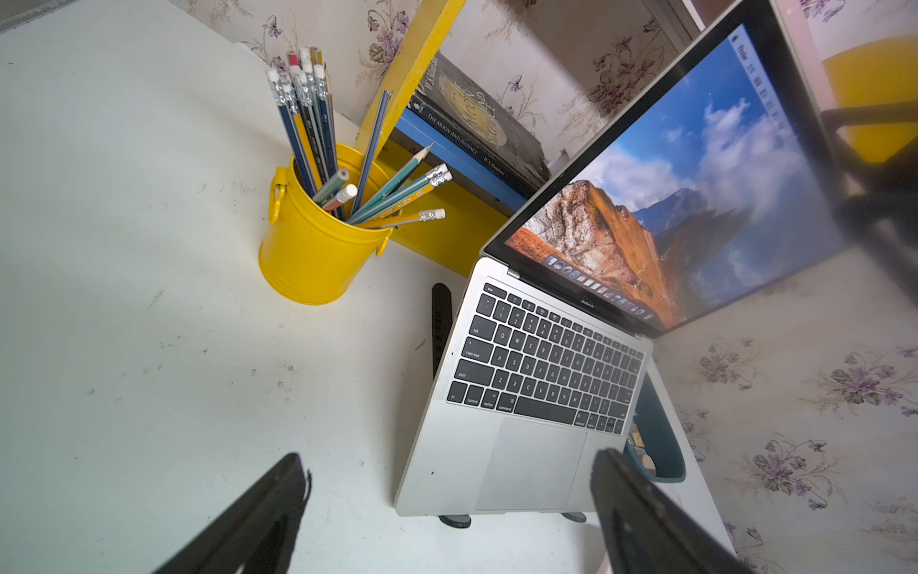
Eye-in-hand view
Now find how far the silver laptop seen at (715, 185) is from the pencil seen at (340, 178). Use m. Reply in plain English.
Just about 0.286 meters.
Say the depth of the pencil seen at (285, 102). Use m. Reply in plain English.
Estimated at 0.216 meters.
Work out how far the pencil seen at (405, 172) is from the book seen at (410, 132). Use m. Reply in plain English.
Close to 0.067 meters.
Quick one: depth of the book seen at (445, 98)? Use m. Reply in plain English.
Roughly 0.367 meters.
